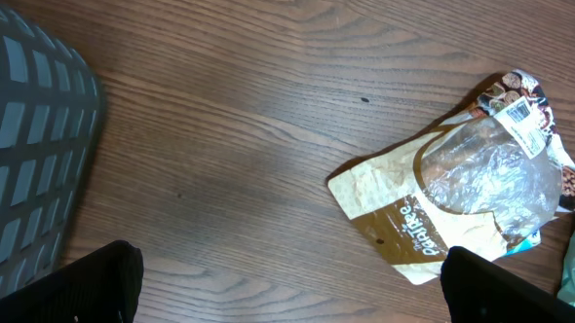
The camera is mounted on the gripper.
Need the vertical delta between the gripper's pointing axis and the grey basket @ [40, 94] in gripper coordinates. Roughly is fine.

A correction of 2cm up.

teleop check: sideways distance from claw to the grey basket? Roughly is fine.

Should be 14cm left.

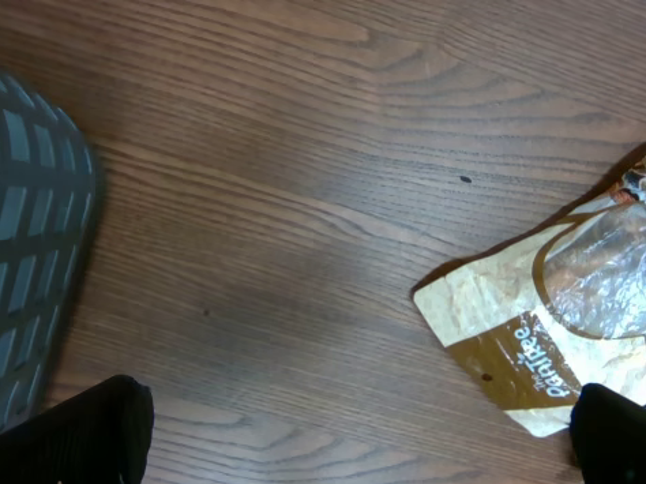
Need the vertical delta between the gripper's pointing axis and the grey basket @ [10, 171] in gripper coordinates. Roughly is fine.

A correction of 2cm up.

teleop check: sideways distance from claw to the grey basket? Roughly is fine.

Should be 14cm left.

